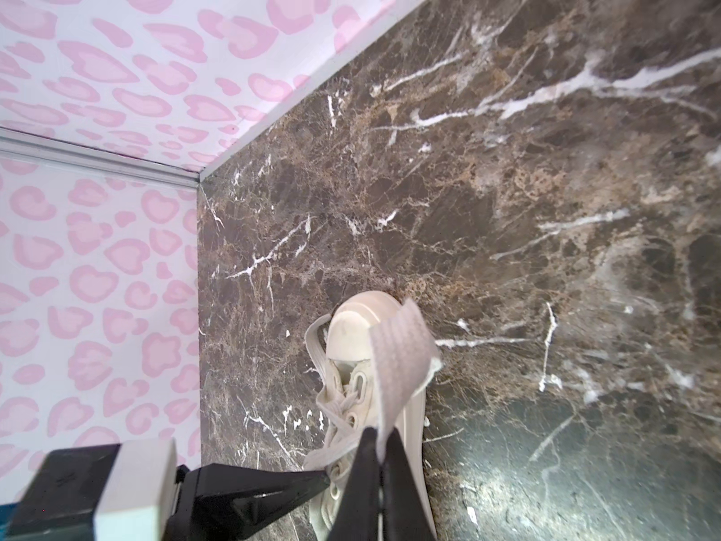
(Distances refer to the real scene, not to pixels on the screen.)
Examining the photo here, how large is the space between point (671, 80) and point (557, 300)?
0.125m

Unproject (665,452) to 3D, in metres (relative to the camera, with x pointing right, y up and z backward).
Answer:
(0.163, -0.091, -0.150)

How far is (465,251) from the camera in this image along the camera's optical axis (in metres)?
0.235

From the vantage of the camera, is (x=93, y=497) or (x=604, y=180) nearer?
(x=93, y=497)

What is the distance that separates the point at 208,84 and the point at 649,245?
1.731 feet

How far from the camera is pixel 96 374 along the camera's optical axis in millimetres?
641

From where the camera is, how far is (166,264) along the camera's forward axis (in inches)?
28.75

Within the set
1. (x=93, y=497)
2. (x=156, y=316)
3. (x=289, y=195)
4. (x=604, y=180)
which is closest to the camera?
(x=93, y=497)

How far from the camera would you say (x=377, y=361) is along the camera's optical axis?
0.263 feet

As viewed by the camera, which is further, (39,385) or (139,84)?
(39,385)

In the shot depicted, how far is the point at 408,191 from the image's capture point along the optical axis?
10.93 inches

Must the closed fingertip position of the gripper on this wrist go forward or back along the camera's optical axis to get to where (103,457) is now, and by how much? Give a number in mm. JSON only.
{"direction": "forward", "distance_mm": 43}

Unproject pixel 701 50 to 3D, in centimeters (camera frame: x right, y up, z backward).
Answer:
(17.3, 10.5, -14.3)

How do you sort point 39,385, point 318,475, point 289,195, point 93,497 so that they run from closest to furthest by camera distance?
point 93,497, point 318,475, point 289,195, point 39,385

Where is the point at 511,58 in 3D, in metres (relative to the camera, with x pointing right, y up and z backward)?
(0.109, 0.142, -0.211)

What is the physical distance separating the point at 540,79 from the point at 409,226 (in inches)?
5.42

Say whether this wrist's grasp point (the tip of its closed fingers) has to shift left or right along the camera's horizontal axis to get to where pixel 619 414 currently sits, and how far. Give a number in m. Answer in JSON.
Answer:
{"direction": "right", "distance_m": 0.145}

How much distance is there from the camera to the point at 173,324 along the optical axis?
735 millimetres

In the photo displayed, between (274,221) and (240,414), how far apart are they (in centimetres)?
31.7

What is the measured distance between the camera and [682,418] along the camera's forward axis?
146 mm

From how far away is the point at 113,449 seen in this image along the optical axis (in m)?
0.141

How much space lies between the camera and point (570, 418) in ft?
0.599

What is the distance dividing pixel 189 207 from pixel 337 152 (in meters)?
0.569

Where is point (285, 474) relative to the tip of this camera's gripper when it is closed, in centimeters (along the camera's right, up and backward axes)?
(-5.5, -7.7, -11.3)

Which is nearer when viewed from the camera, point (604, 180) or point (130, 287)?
point (604, 180)

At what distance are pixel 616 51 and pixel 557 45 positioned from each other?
0.035 meters

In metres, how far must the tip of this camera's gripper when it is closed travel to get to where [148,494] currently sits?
0.104
